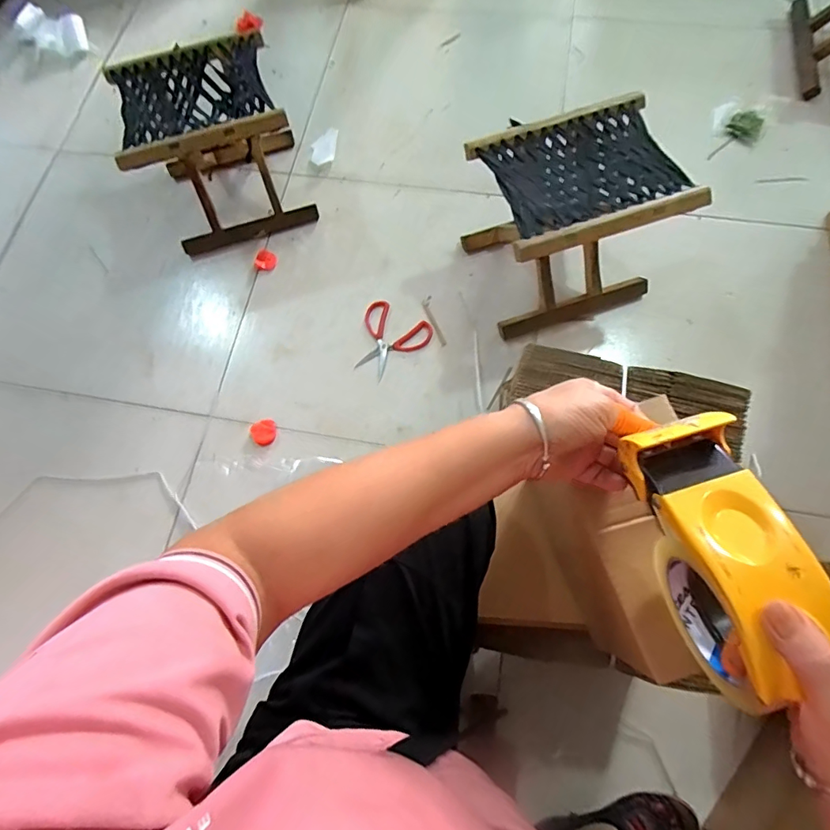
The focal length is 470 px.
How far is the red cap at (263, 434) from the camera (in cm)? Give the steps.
Edge pixels: (249, 432), (277, 432)
Real size parallel to the image plane ≈ 5.4 cm
Size in pixels = 277 − 249 = 28 px
Distance = focal length × real size / size in pixels = 470 × 5.4 / 28 = 90.6 cm
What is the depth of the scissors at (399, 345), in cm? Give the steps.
Edge pixels: (387, 301), (354, 369)
Real size parallel to the image plane ≈ 15.2 cm
Size in pixels = √((387 − 354)² + (369 − 301)²) = 76 px
Distance = focal length × real size / size in pixels = 470 × 15.2 / 76 = 94.0 cm
